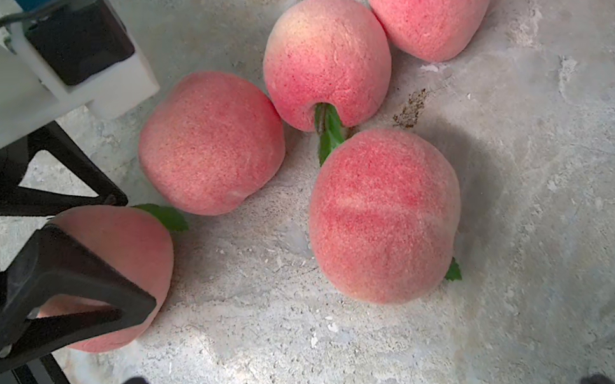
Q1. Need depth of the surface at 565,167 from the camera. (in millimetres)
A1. 217

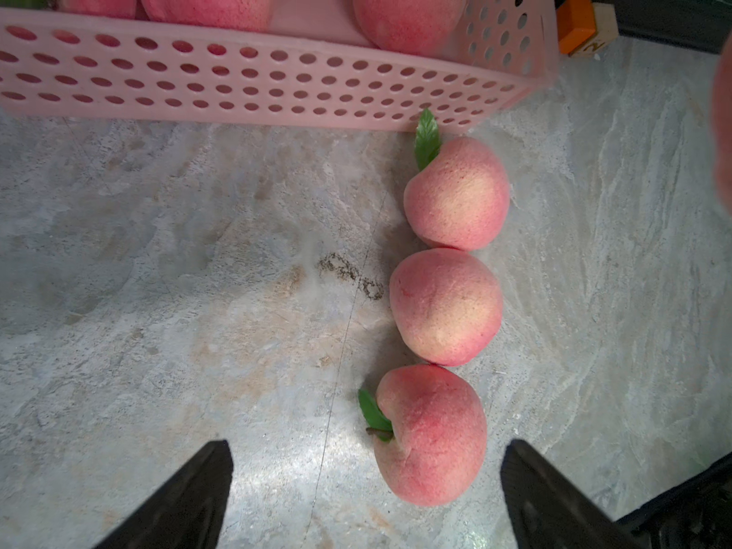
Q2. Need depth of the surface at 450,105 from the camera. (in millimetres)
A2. 223

